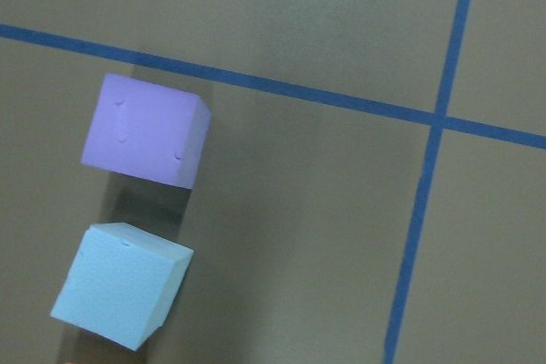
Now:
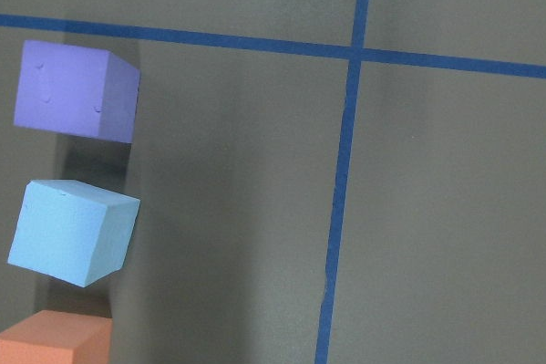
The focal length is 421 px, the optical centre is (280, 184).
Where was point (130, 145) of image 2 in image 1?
[190, 191]
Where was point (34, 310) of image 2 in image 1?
[57, 363]
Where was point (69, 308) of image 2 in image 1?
[101, 363]
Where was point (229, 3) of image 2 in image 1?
[312, 54]
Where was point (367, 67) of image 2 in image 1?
[449, 135]
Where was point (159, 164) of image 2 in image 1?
[220, 214]
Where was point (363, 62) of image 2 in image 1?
[444, 130]
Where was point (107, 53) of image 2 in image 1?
[195, 97]
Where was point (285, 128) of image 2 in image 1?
[358, 189]
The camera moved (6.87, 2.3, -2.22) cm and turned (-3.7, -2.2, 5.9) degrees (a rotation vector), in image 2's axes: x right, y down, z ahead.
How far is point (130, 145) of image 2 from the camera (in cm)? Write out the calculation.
Same point in image 1: (190, 191)
Lens distortion: small
Corrected for the turn = (190, 191) rotated by (3.7, 2.2, -5.9) degrees = (207, 172)
Parallax in x = 207 - 130 = 77 px
Pixels from centre = 207 - 280 = -73 px
Depth = (focal length * move right - pixels from centre * move ahead) / parallax = (421 * 6.87 - (-73) * (-2.22)) / 77 = (2892.27 - 162.06) / 77 = 2730.21 / 77 = 35.5 cm
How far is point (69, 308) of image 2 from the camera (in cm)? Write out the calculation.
Same point in image 1: (101, 363)
Lens distortion: small
Corrected for the turn = (101, 363) rotated by (3.7, 2.2, -5.9) degrees = (141, 345)
Parallax in x = 141 - 69 = 72 px
Pixels from centre = 141 - 280 = -139 px
Depth = (focal length * move right - pixels from centre * move ahead) / parallax = (421 * 6.87 - (-139) * (-2.22)) / 72 = (2892.27 - 308.58) / 72 = 2583.69 / 72 = 35.9 cm
